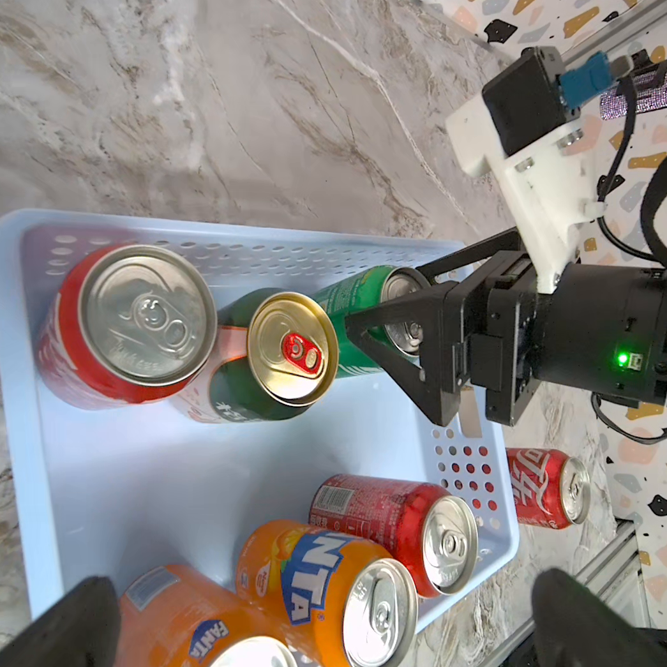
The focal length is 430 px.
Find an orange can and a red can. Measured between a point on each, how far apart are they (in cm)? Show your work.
Orange can: at (329, 583), depth ≈ 22.1 cm
Red can: at (422, 522), depth ≈ 25.5 cm
Difference in the image plane ≈ 5.8 cm
Depth difference = 25.5 - 22.1 = 3.4 cm
Distance = sqrt(difference in the image plane^2 + depth difference^2) = sqrt(5.8^2 + 3.4^2) = 6.7 cm
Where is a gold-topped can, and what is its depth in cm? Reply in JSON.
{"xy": [274, 360], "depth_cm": 20.5}
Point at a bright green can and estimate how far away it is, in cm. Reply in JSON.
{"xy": [380, 283], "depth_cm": 26.0}
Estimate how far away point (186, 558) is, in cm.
27.7
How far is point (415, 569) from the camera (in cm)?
25.2
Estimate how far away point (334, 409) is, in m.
0.364
